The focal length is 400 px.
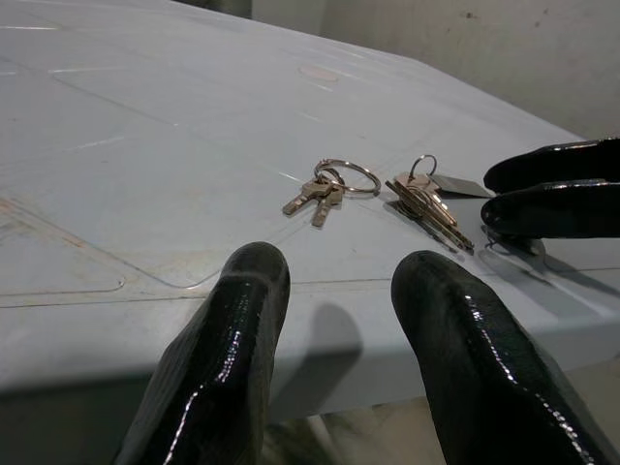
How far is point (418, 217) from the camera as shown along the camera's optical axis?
0.23 m

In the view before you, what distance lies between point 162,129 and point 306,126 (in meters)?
0.12

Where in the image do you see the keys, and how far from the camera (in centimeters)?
(335,191), 22.4 centimeters

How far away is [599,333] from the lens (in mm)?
189

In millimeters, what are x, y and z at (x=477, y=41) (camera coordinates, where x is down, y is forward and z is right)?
(-446, 928, 383)

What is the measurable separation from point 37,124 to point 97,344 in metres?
0.15

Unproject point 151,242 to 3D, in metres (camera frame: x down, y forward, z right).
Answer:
(0.005, 0.151, -0.062)

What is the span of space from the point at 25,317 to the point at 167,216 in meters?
0.07

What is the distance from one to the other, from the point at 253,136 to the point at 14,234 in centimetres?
15.8

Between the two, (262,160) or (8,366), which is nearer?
(8,366)

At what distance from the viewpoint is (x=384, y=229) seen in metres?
0.20

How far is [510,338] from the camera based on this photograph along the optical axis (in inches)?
2.55

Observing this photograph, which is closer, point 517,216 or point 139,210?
point 139,210

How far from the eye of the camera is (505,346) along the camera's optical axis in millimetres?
63

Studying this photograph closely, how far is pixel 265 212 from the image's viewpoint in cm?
18.9

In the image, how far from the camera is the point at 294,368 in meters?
0.13

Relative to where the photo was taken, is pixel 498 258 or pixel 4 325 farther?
pixel 498 258

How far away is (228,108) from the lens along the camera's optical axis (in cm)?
30.2
